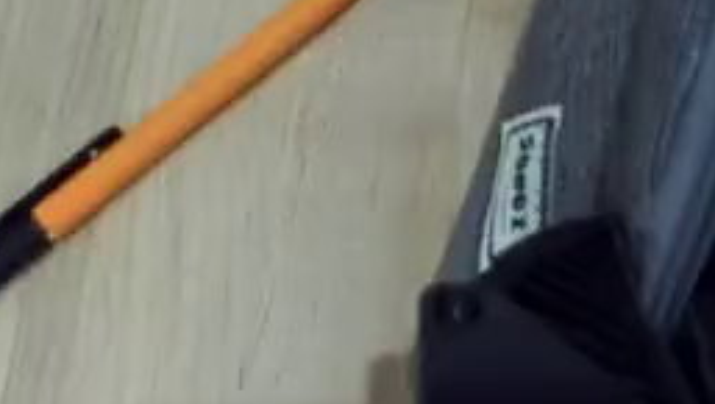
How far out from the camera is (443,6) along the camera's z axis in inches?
11.43

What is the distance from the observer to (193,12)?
0.290 meters

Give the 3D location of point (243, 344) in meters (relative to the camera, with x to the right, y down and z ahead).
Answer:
(-0.029, 0.036, 0.261)

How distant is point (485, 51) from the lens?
28.6 centimetres

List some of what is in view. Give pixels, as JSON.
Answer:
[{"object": "small white label", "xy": [513, 193]}]

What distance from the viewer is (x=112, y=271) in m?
0.267

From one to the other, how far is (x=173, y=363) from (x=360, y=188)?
0.066 m

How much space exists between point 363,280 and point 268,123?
0.051 meters

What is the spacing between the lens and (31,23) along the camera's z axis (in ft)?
0.947

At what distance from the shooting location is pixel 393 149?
0.277 metres

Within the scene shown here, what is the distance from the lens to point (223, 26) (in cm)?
28.8

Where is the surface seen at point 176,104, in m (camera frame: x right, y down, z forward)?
(-0.048, -0.026, 0.272)

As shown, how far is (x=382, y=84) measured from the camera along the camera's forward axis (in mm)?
283

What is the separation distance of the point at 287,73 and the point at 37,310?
9.1 cm

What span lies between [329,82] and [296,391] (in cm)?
8.6
